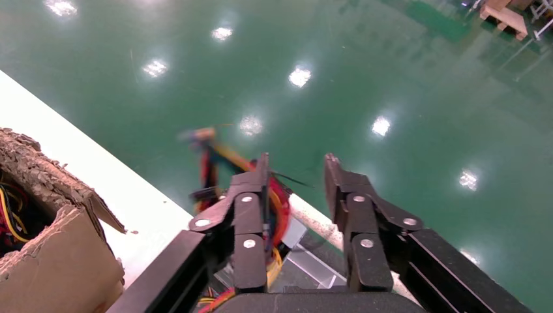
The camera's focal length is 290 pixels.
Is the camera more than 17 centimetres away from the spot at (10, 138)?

yep

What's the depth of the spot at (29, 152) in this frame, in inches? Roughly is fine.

9 inches

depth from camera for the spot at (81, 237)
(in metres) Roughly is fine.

0.23 metres

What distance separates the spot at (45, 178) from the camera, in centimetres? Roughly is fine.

23 centimetres

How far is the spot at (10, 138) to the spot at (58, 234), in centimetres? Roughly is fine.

10 centimetres

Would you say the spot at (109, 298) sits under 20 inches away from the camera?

yep

